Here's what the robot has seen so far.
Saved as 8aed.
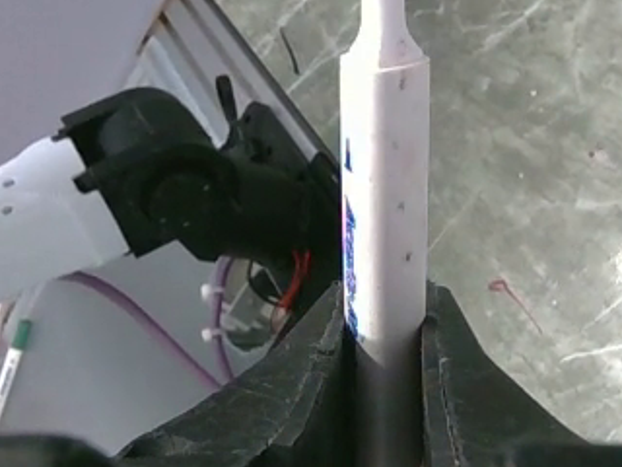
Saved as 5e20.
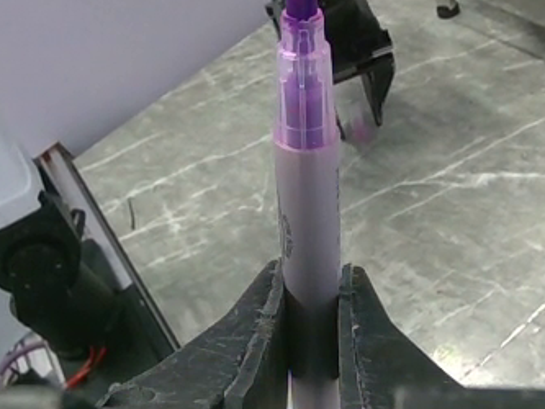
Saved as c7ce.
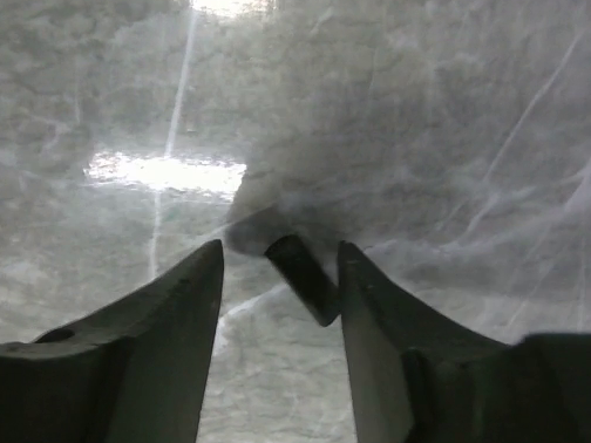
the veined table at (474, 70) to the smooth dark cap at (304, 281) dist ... 0.081 m
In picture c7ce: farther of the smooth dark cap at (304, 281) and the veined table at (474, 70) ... the smooth dark cap
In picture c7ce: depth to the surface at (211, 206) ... 0.151 m
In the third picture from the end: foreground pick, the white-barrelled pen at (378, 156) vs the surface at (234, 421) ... the surface at (234, 421)
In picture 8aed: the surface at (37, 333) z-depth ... 0.808 m
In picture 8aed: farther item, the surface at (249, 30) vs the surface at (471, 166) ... the surface at (249, 30)
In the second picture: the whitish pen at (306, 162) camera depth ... 0.103 m
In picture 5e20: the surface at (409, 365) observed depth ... 0.085 m
